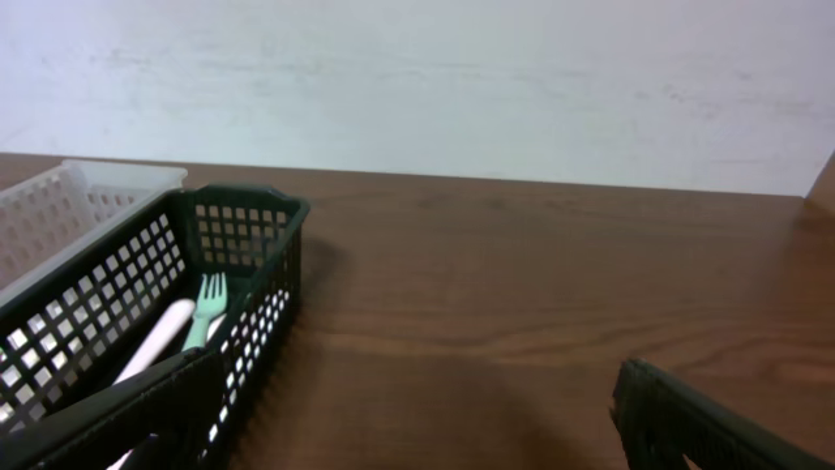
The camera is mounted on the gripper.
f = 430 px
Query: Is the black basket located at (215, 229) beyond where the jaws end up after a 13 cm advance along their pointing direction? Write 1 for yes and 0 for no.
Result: 1
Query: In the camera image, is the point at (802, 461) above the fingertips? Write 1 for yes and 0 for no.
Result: 0
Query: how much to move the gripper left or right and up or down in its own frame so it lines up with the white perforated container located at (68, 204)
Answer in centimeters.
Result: 31.1 cm to the left; 6.1 cm down
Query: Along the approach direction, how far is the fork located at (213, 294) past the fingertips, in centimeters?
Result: ~23.3 cm
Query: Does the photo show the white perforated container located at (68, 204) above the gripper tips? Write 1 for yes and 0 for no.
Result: 1
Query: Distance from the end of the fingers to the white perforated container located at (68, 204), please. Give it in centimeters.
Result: ~42.1 cm
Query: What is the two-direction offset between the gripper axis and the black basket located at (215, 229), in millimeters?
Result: 177 mm to the left; 81 mm down
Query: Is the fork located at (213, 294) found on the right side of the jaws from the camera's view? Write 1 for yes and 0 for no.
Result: 0
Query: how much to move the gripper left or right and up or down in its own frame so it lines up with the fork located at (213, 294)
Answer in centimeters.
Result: 17.3 cm to the left; 12.6 cm down
